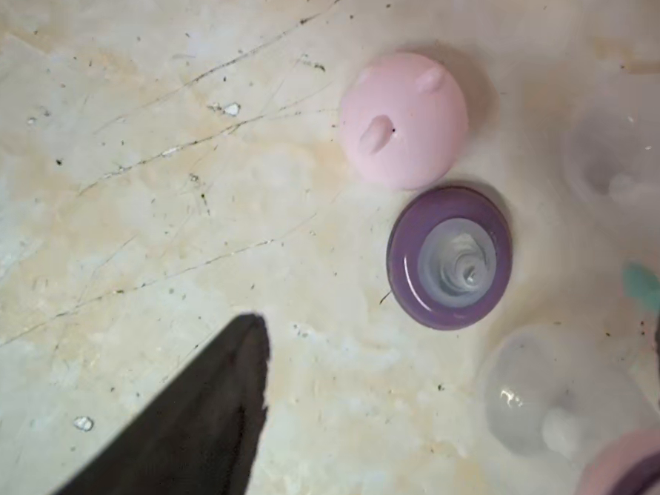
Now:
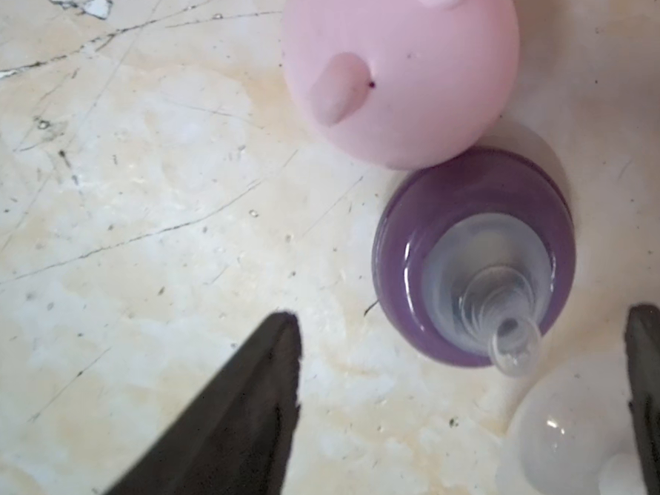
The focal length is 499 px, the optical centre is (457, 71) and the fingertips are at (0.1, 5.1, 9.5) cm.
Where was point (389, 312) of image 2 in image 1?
[396, 298]
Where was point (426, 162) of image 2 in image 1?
[420, 184]
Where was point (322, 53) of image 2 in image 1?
[368, 116]
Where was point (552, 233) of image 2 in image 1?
[498, 235]
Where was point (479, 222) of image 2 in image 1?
[453, 225]
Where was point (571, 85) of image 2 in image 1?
[504, 148]
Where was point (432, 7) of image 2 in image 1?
[422, 91]
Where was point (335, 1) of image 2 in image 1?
[373, 92]
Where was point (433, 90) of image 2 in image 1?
[423, 135]
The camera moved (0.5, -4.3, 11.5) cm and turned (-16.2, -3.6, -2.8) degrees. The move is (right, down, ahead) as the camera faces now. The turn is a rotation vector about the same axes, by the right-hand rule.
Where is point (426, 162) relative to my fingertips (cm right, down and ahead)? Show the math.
In image 1: (420, 184)
Lens distortion: small
Without the rotation = (420, 184) rotated by (16.2, 3.6, 2.8) degrees = (450, 40)
Parallax in y = 40 - 162 = -122 px
Pixels from centre = 40 - 71 = -31 px
Depth = (focal length * move down - pixels from centre * move ahead) / parallax = (499 * (-4.3) - (-31) * 11.5) / (-122) = (-2145.7 - (-356.5)) / (-122) = -1789.2 / (-122) = 14.7 cm
Right of the camera ≈ -0.9 cm
Down from the camera ≈ 2.5 cm
Offset = (right, down, depth) - fingertips = (-0.9, 2.5, 14.7) - (0.1, 5.1, 9.5) = (-1.0, -2.6, 5.2) cm
Is that point where the fingertips would close? no
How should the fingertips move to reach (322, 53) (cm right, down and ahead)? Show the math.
In image 1: (368, 116)
Lens distortion: small
Without the rotation = (368, 116) rotated by (16.2, 3.6, 2.8) degrees = (400, -30)
Parallax in y = -30 - 53 = -83 px
Pixels from centre = -30 - 71 = -101 px
Depth = (focal length * move down - pixels from centre * move ahead) / parallax = (499 * (-4.3) - (-101) * 11.5) / (-83) = (-2145.7 - (-1161.5)) / (-83) = -984.2 / (-83) = 11.9 cm
Right of the camera = (x - centre x) * depth / focal length = (322 - 457) * 11.9 / 499 = -3.2 cm
Down from the camera = (y - centre y) * depth / focal length = (53 - 71) * 11.9 / 499 = -0.4 cm
Offset = (right, down, depth) - fingertips = (-3.2, -0.4, 11.9) - (0.1, 5.1, 9.5) = (-3.3, -5.5, 2.4) cm
Is that point where the fingertips would close? no
